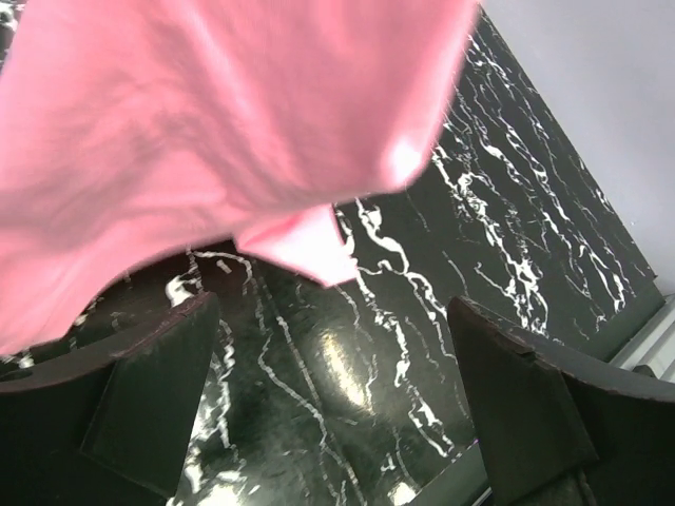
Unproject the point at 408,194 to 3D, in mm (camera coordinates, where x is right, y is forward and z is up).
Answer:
(66, 393, 60)

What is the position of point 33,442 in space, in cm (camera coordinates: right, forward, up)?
(-4.6, 6.2, -2.8)

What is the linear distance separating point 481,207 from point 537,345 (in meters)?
0.362

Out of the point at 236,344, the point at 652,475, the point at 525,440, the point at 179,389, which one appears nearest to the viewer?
the point at 652,475

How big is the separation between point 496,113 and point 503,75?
0.089m

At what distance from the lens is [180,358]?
0.373 feet

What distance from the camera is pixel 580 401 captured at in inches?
2.83

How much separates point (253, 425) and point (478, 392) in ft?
0.576

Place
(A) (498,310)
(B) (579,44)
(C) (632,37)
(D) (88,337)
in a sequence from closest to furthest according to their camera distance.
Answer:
(D) (88,337) < (A) (498,310) < (C) (632,37) < (B) (579,44)

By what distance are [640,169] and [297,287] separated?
0.537m

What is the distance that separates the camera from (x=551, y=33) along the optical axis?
602mm

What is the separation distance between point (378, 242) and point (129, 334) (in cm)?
26.9

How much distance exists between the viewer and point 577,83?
23.40 inches

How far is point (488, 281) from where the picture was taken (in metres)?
0.397

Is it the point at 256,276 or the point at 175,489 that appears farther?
the point at 256,276

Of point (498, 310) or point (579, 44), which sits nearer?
point (498, 310)

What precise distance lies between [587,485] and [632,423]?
0.063ft

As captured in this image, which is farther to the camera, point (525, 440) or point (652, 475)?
point (525, 440)

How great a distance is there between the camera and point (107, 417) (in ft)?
0.259

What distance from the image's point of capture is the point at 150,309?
0.828 feet

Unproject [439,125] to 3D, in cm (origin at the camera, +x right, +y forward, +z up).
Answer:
(11.1, 45.6, 14.5)

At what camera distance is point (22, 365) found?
0.214 m

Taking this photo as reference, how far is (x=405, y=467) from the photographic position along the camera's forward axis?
287 millimetres
